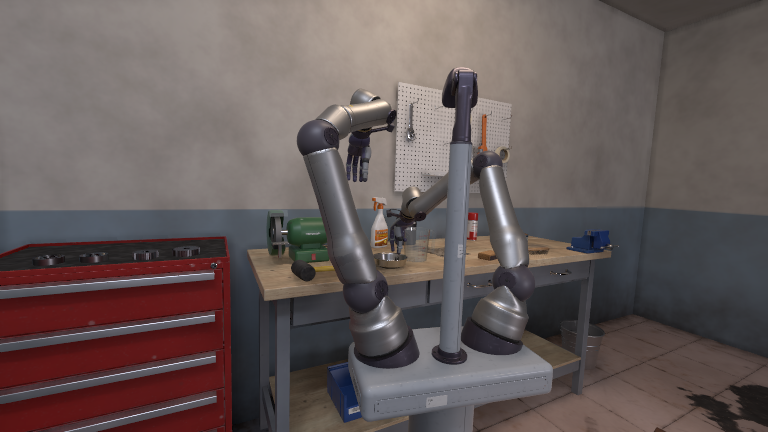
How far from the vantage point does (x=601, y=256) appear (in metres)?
1.849

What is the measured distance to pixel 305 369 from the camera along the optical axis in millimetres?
1741

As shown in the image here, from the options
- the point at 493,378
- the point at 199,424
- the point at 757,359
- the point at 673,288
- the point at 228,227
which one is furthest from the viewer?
the point at 673,288

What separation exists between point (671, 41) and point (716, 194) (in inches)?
57.73

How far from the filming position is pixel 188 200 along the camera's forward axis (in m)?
1.469

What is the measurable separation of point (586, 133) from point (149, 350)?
3.147 meters

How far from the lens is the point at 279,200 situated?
1.649 m

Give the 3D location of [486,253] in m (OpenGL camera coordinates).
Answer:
(0.488, -0.178, -1.558)

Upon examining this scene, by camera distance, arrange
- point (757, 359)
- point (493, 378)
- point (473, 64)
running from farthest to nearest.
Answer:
point (757, 359) → point (473, 64) → point (493, 378)

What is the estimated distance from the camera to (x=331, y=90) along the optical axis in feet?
5.612

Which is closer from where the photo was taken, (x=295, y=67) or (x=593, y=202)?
(x=295, y=67)

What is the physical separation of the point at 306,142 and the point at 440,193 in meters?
0.547

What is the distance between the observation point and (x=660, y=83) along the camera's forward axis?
311.5 cm

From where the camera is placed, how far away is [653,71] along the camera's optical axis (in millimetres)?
3066

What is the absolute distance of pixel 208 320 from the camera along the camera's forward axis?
1.105m

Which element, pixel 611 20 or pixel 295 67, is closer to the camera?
pixel 295 67

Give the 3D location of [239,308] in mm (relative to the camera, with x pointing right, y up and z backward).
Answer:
(-713, -456, -1616)

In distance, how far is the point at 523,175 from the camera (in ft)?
7.951

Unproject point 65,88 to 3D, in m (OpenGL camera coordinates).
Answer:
(-1.214, 0.486, -1.248)

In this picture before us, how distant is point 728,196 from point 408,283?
3110 millimetres

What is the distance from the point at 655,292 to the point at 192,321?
12.795 feet

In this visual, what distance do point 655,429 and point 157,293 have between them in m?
2.241
